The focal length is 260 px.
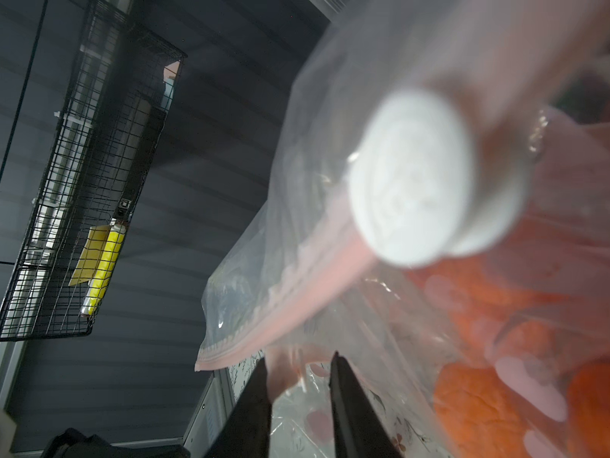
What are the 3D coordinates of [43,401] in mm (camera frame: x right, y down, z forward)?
(-508, 312, 500)

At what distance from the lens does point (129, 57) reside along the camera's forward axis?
367 mm

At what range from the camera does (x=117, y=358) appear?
53.1 cm

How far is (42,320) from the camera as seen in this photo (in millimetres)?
440

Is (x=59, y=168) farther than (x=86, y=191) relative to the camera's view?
No

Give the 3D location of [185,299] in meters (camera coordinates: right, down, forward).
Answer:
(-0.255, 0.139, 0.550)

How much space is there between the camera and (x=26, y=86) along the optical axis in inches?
13.54

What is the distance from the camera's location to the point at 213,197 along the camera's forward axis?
1.642 feet

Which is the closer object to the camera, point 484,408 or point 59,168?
point 484,408

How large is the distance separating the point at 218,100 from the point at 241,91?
0.043 meters

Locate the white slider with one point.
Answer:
(417, 179)

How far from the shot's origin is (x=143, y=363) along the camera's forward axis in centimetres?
56.0

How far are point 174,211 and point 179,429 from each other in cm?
54.5

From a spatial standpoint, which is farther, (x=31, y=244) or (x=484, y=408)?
(x=31, y=244)

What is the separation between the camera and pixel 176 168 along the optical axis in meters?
0.456

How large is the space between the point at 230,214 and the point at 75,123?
265 millimetres

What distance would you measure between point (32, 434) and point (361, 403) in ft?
2.580

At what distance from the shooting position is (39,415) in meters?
0.506
